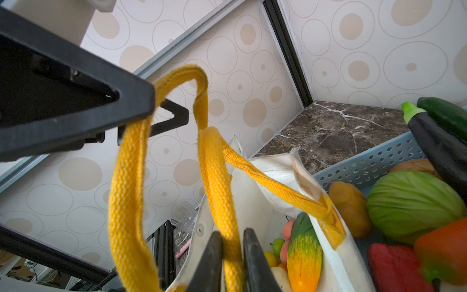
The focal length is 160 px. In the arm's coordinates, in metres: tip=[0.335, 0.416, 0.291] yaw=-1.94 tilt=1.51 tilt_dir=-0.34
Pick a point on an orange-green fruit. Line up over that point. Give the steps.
Orange-green fruit: pixel (304, 250)
Spot straight below the gripper: (231, 237)
Offset right in the image ≈ 0.009 m
Offset up in the image ≈ 0.073 m (measured in the arm's xy plane; from this camera angle, the point appears below the landing spot)
Image right, in the arm's axes = (cos(yaw), sin(yaw)) = (cos(-1.94), sin(-1.94)) = (-0.361, -0.933)
Image up, in the arm's axes = (-sin(yaw), cos(yaw)) = (0.933, -0.361)
Move = offset right * image right + offset up * image up = 0.009 * (-0.361, -0.933) + 0.073 * (0.933, -0.361) = (0.065, -0.035) m
Target = tip + move = (0.335, 0.416) + (0.065, -0.035) = (0.400, 0.381) m
Length of the move = sqrt(0.065^2 + (-0.035)^2) = 0.074 m
Lined up before moving (within 0.02 m)? 0.074 >= 0.02, so no
